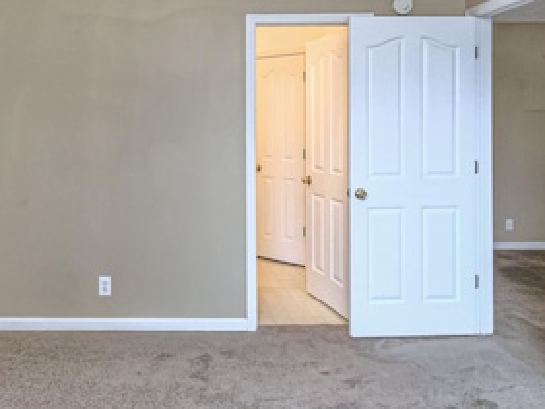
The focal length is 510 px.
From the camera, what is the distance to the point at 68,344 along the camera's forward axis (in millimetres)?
3168

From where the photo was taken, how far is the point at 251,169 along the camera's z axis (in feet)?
11.3

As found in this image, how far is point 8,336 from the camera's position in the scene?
3183mm

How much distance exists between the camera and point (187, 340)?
3.37 m

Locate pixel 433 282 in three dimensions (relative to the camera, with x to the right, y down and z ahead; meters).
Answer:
(0.98, 0.47, 3.70)

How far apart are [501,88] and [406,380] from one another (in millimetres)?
4374

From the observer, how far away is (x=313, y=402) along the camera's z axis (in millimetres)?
2791

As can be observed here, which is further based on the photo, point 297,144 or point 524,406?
point 297,144

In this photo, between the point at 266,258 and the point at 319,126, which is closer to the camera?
the point at 319,126

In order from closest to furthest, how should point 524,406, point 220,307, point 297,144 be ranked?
point 524,406 → point 220,307 → point 297,144

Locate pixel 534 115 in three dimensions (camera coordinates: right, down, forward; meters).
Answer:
(2.87, -1.08, 6.45)

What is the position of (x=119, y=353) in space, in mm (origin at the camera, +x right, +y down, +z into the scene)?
(-954, 896, 3099)

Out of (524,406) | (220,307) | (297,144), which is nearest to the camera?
(524,406)

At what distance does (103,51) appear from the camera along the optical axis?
10.3ft

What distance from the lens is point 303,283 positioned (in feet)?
15.5

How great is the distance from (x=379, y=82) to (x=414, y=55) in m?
0.28

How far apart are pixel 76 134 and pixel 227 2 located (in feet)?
4.45

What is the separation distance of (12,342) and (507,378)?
9.46ft

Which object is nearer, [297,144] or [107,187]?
[107,187]

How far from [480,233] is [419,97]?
3.18ft

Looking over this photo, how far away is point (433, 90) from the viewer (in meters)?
3.50

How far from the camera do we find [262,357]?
10.6ft

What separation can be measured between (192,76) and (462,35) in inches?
69.4
